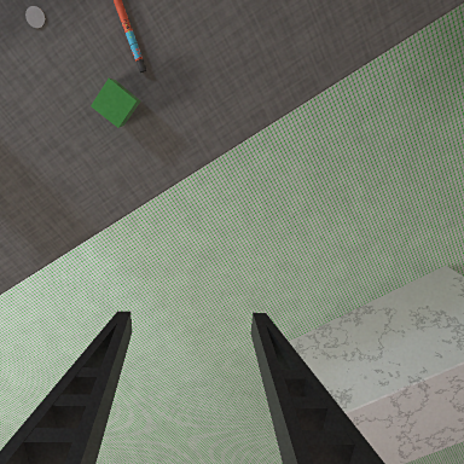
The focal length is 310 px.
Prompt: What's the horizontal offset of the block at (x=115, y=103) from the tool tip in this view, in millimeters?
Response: left 81 mm

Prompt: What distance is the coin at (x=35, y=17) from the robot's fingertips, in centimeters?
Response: ~36 cm

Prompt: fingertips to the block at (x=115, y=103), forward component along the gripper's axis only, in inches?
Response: ~10 in

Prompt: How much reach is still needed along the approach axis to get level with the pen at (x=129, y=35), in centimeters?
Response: ~28 cm

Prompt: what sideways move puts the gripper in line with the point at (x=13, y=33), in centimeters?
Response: left 19 cm

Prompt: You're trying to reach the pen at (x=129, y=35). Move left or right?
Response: left

